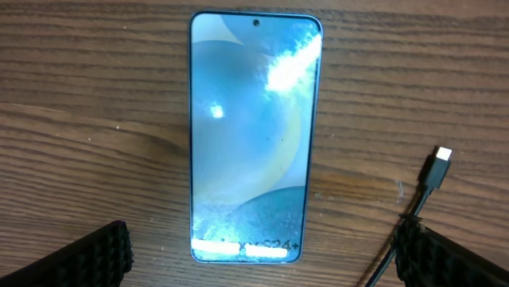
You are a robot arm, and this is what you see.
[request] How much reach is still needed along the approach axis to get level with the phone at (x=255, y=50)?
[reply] 8.4 centimeters
